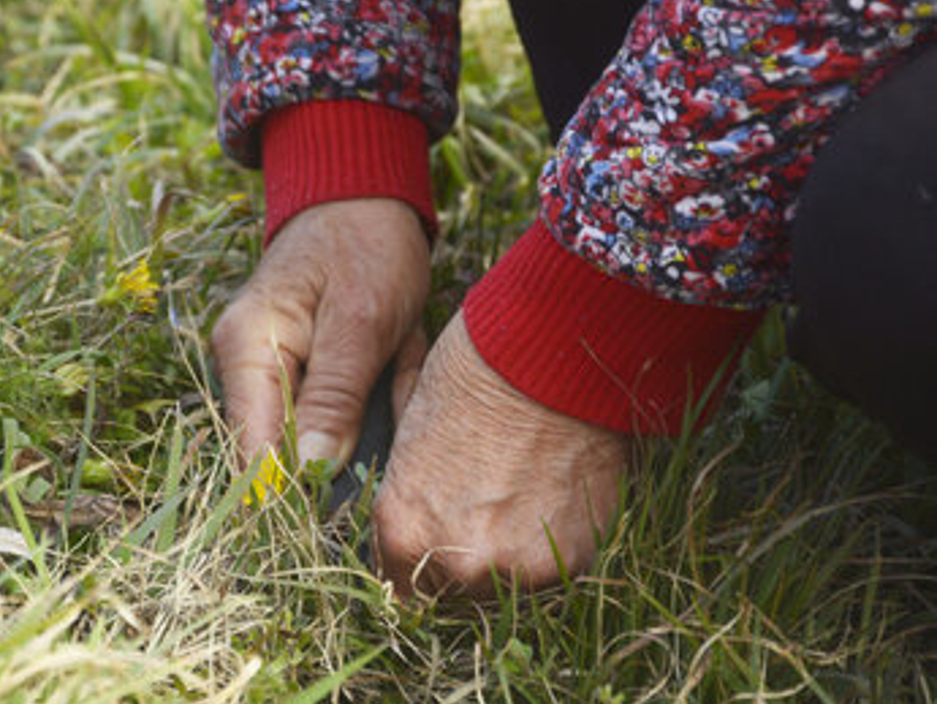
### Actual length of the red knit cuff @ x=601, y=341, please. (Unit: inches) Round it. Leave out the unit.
4

